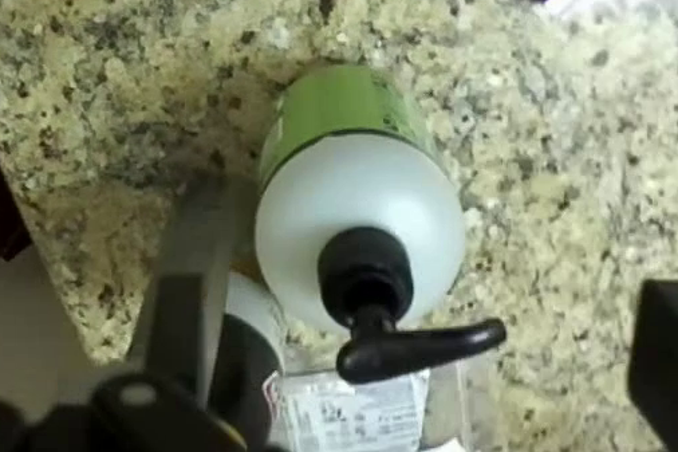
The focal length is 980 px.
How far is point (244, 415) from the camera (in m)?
0.281
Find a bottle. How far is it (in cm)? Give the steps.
Location: (361, 219)
Opposite edges: (259, 261), (456, 190)
Span in pixels = √((456 − 259)² + (261 − 190)²) = 209 px
Actual span ≈ 6.5 cm
Depth = focal length × actual span ÷ span in pixels = 980 × 6.5 ÷ 209 = 30.5 cm
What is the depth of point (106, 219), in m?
0.438
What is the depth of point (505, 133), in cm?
41.2
